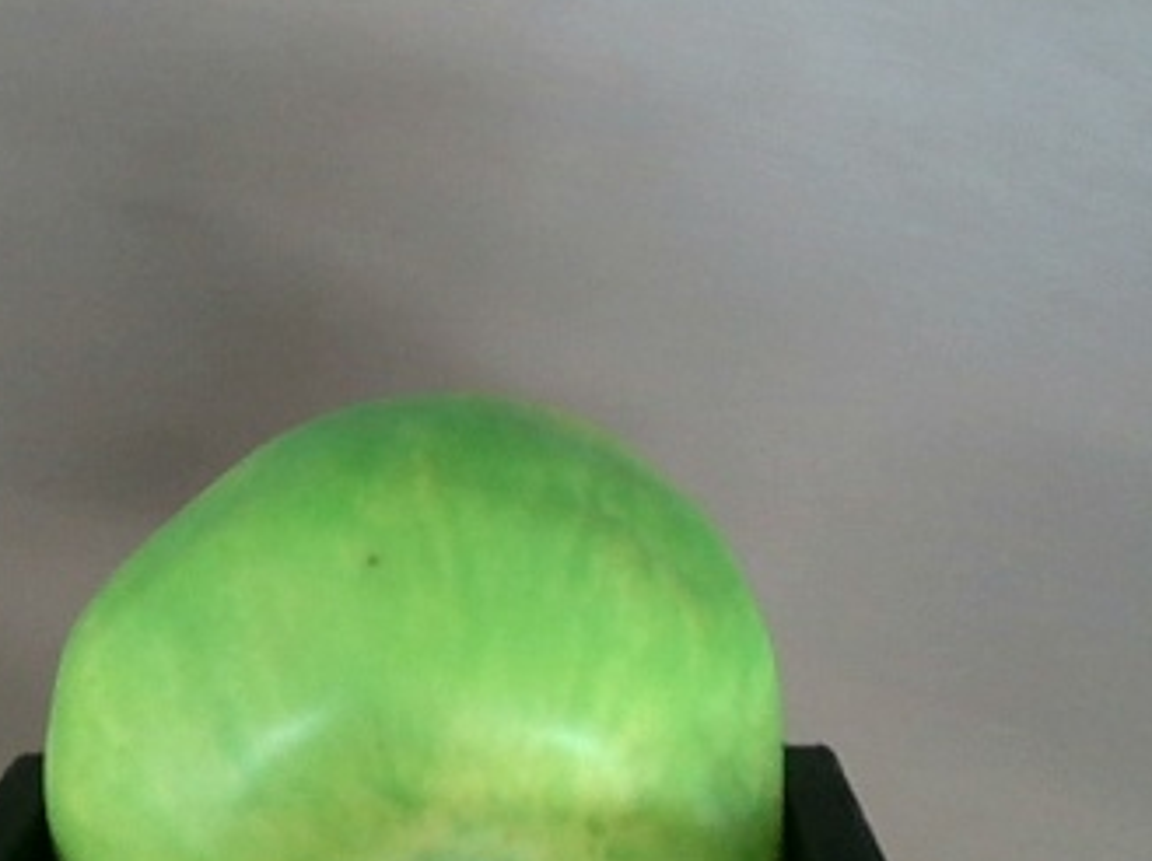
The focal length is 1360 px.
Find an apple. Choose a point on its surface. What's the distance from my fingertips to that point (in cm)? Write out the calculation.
Where the fingertips would meet: pixel (426, 789), depth: about 16.4 cm
Apple: pixel (411, 771), depth: about 11.9 cm
Ahead = object depth - fingertip depth = 11.9 - 16.4 = -4.5 cm
Right of the fingertips: about 0.2 cm
Down from the fingertips: about -1.8 cm
Distance = sqrt(ahead^2 + right^2 + down^2) = sqrt((-4.5)^2 + 0.2^2 + (-1.8)^2) = 4.9 cm
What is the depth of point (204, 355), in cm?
34.0
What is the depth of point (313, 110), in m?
0.327
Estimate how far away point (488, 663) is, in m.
0.122
